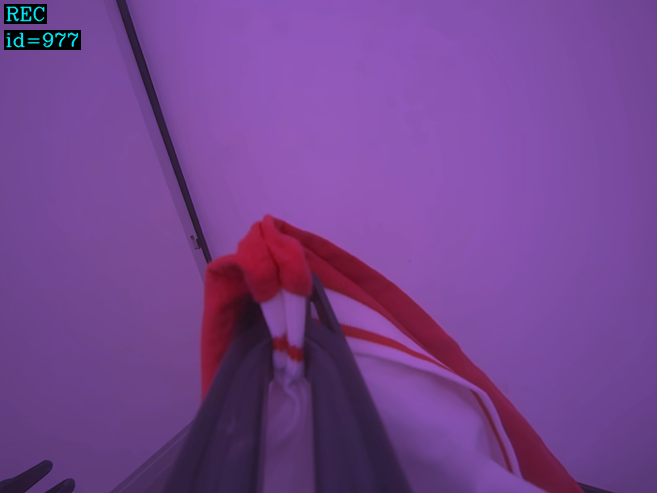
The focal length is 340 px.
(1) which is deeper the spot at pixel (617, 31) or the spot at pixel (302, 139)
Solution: The spot at pixel (302, 139)
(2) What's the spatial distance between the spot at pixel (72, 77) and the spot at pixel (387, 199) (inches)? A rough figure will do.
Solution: 24 in
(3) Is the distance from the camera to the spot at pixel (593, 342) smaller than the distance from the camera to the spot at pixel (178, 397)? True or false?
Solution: True
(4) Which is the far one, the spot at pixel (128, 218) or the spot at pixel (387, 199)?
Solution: The spot at pixel (128, 218)
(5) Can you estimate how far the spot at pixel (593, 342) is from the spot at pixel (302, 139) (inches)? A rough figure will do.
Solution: 21 in
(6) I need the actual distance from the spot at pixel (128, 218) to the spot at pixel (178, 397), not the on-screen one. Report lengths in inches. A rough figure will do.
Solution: 17 in
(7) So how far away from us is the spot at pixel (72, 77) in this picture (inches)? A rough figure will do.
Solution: 24 in
